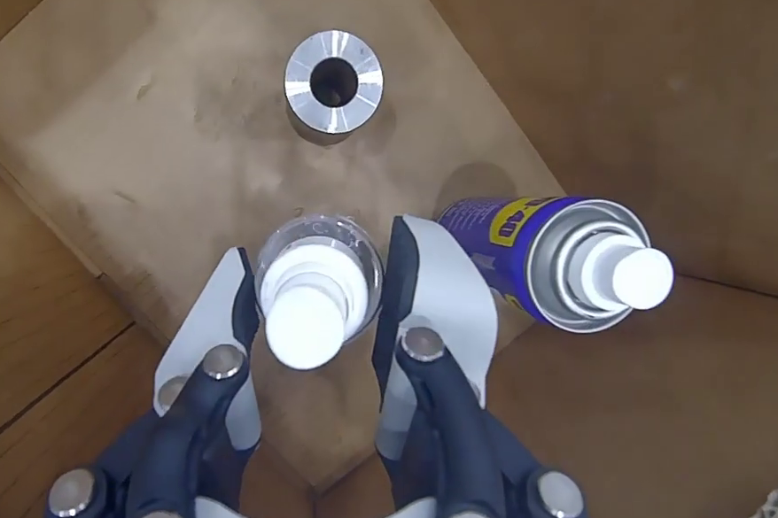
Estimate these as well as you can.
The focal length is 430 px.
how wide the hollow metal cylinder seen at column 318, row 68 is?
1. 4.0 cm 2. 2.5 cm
1.
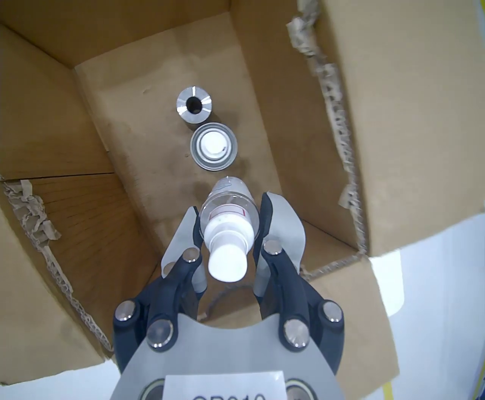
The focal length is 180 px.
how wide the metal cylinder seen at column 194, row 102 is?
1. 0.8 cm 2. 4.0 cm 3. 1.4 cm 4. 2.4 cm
2.
